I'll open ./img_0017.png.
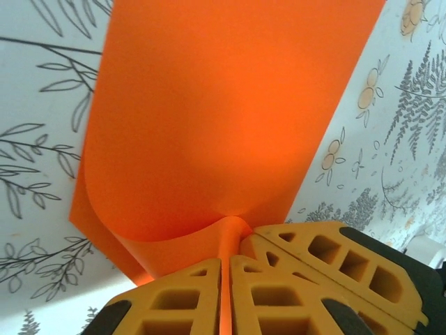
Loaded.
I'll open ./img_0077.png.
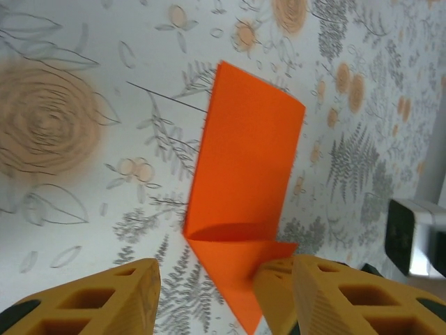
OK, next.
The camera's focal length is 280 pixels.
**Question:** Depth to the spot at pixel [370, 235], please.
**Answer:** Approximately 43.3 centimetres.

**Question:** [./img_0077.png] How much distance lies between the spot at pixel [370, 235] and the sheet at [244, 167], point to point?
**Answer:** Approximately 35.0 centimetres.

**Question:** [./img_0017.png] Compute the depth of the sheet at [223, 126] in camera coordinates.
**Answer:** Approximately 9.2 centimetres.

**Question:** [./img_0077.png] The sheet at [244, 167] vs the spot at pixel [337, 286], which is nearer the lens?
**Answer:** The spot at pixel [337, 286].

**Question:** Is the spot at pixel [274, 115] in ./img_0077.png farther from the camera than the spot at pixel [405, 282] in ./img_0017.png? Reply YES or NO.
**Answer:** YES.

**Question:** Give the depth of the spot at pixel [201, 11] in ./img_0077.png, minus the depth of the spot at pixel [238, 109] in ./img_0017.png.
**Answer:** 4.7 centimetres.

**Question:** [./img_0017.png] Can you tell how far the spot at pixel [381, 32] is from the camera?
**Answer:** Approximately 12.4 centimetres.

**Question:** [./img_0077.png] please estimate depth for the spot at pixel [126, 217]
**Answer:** Approximately 13.4 centimetres.

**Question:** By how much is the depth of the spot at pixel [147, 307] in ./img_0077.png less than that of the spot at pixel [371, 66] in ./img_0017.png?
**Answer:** 4.8 centimetres.

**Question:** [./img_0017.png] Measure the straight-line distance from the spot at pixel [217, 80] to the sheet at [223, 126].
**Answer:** Approximately 1.6 centimetres.

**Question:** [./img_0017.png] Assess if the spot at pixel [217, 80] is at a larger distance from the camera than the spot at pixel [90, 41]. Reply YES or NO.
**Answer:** YES.

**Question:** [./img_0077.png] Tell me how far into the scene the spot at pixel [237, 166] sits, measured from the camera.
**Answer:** Approximately 18.1 centimetres.

